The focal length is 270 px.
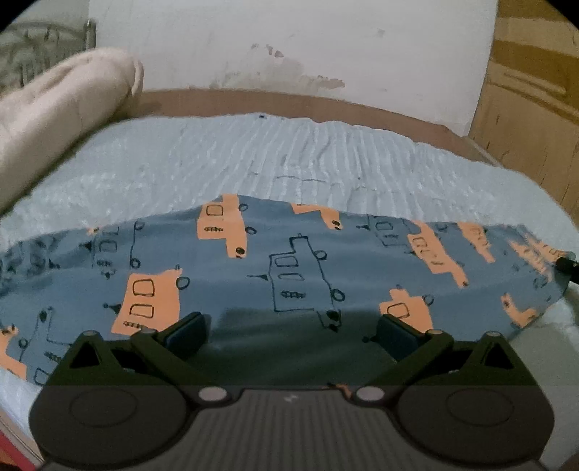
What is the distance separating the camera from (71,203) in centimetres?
25.9

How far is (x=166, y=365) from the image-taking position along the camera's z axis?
0.073 m

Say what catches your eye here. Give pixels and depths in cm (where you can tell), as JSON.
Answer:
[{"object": "bed", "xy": [274, 156], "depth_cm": 38.5}, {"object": "rolled cream blanket", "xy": [54, 120]}]

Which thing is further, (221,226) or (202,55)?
(202,55)

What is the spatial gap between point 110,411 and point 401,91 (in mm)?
1465

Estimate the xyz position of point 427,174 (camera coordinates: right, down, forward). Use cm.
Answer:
(21.9, -12.0, 38.1)

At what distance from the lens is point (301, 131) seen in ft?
1.572

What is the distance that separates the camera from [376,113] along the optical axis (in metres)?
1.052

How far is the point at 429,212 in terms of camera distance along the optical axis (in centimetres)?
30.1

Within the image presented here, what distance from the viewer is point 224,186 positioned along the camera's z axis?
1.004 feet

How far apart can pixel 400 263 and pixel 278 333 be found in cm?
12.4

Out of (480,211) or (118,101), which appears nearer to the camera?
(480,211)

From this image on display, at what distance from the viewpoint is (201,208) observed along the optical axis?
0.243m

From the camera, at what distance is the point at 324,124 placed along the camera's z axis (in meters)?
0.531

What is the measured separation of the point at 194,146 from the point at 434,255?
379 mm

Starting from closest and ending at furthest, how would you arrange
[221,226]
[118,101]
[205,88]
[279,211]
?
[221,226], [279,211], [118,101], [205,88]

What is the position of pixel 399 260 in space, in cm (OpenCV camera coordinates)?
(9.3, 1.0, 21.7)

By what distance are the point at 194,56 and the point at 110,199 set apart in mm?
1260
